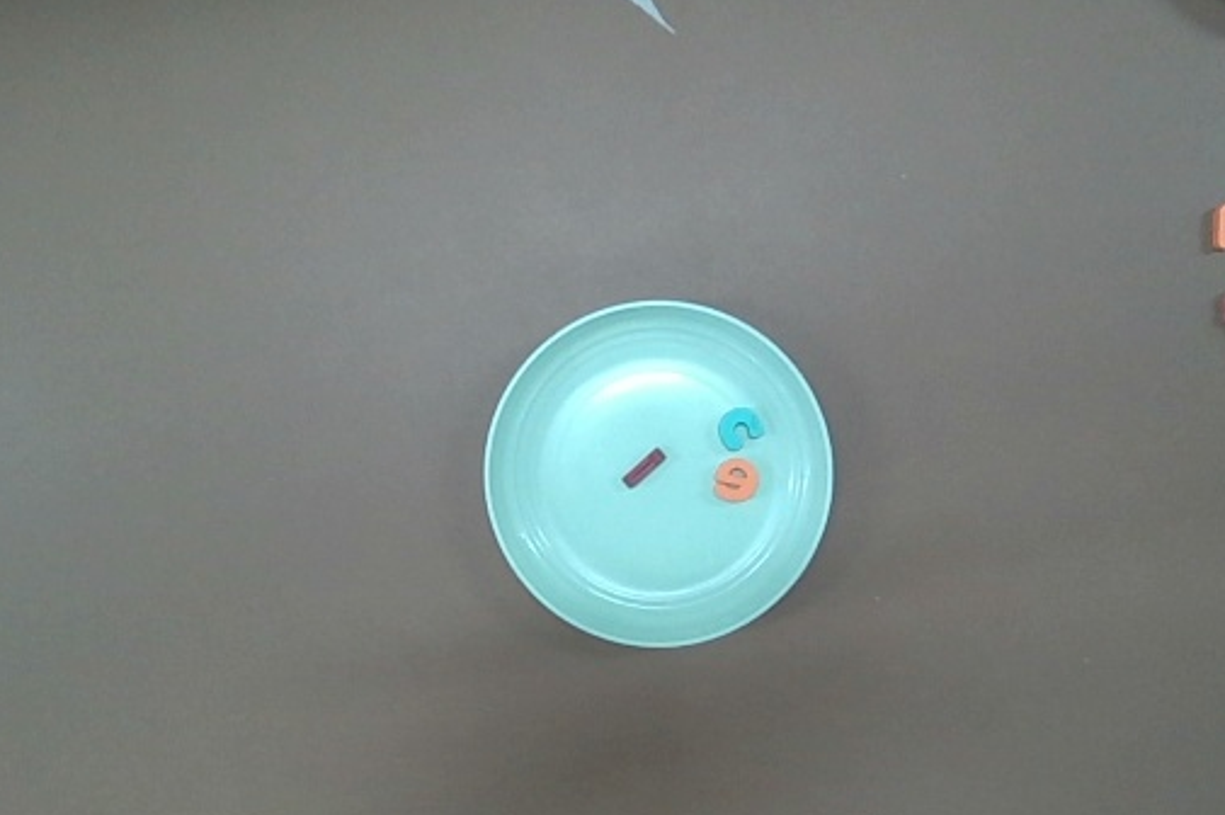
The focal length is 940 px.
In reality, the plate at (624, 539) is 19.6 centimetres wide.
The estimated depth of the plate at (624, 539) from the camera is 55.4 centimetres.
